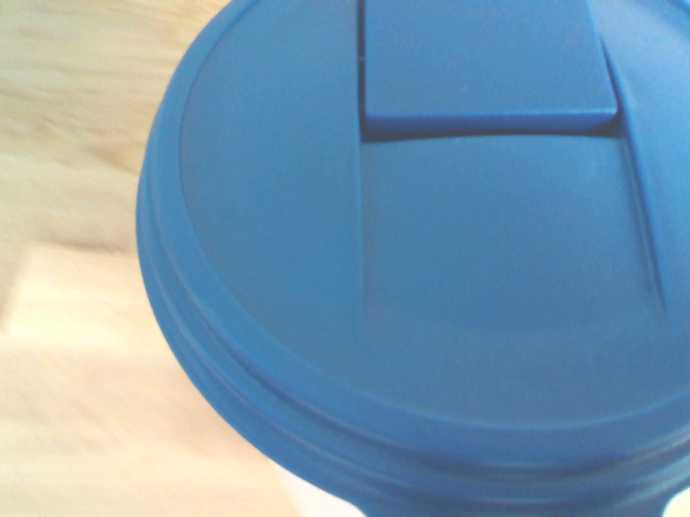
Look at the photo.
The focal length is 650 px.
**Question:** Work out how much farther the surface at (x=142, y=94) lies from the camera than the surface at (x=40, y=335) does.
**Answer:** around 5.5 centimetres

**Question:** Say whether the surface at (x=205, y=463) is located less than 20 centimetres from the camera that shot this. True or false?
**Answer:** false

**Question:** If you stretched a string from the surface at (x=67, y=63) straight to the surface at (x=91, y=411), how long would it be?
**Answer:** around 21.2 centimetres

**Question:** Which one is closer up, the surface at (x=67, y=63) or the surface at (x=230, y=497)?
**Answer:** the surface at (x=230, y=497)

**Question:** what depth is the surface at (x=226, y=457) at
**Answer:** around 33.0 centimetres

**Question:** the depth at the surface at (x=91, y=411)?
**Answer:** around 33.1 centimetres

